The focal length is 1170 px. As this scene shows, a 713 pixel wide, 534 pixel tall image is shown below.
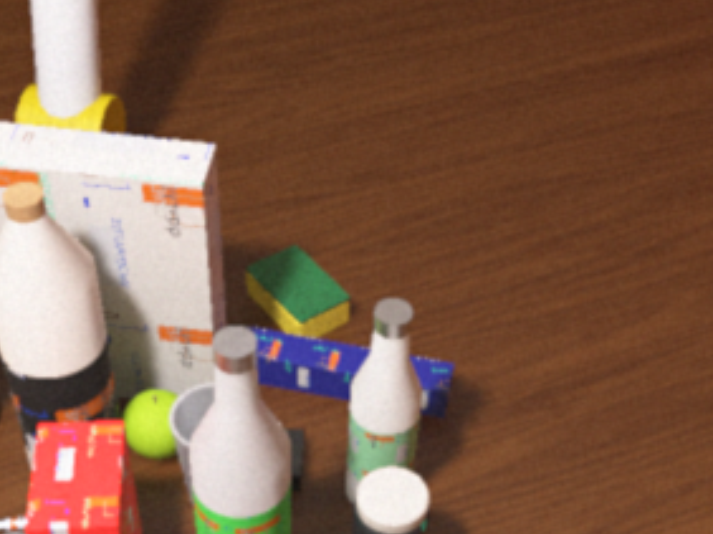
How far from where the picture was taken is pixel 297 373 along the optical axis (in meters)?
1.146

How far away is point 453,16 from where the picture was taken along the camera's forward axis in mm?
1702

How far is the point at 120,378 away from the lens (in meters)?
1.130

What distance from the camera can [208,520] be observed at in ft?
2.908

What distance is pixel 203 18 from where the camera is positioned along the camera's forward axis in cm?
166.9

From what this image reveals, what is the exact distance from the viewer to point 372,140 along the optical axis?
4.844 ft

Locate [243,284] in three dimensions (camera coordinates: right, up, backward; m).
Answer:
(-0.122, -0.020, -1.275)

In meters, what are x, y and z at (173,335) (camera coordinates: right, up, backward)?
(-0.169, -0.063, -1.080)

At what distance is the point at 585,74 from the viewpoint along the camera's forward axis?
5.267 feet

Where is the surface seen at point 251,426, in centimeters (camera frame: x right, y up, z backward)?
(-7.5, -11.4, -83.3)

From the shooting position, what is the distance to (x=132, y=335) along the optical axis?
1.086 m

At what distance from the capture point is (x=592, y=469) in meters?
1.106
